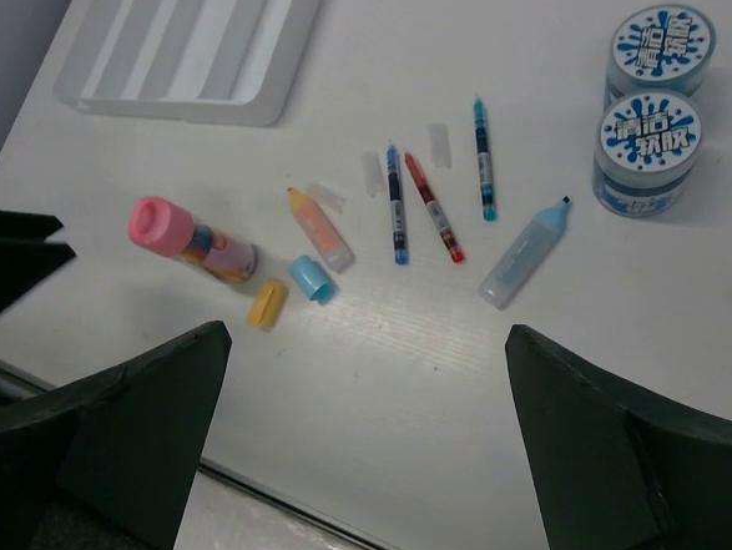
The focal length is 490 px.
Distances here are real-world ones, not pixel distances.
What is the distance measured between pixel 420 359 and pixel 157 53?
485 millimetres

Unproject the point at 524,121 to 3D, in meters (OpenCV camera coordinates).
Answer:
(0.136, -0.132, 0.414)

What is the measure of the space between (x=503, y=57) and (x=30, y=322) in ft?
1.964

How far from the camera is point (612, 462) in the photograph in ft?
0.260

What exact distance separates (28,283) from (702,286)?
459 millimetres

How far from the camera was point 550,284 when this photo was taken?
371mm

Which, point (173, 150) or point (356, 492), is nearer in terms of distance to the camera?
point (356, 492)

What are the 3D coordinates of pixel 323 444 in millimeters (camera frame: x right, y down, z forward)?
(-35, 141, 408)

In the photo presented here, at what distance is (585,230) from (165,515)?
34.9cm

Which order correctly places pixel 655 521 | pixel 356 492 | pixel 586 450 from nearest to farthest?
pixel 655 521 < pixel 586 450 < pixel 356 492

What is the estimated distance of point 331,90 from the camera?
505 millimetres

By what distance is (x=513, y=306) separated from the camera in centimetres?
37.8

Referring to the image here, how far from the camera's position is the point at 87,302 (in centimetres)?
55.9

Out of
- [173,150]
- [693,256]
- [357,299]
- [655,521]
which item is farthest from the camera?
[173,150]

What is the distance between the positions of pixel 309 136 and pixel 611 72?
0.926ft

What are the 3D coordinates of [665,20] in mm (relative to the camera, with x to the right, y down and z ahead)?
(203, -173, 320)

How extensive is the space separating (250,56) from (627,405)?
579 millimetres

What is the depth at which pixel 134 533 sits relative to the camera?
9.8 centimetres

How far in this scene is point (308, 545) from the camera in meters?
0.385

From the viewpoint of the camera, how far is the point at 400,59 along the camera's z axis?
0.482m

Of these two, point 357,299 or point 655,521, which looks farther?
point 357,299

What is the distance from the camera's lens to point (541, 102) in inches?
16.23

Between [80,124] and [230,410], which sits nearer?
[230,410]
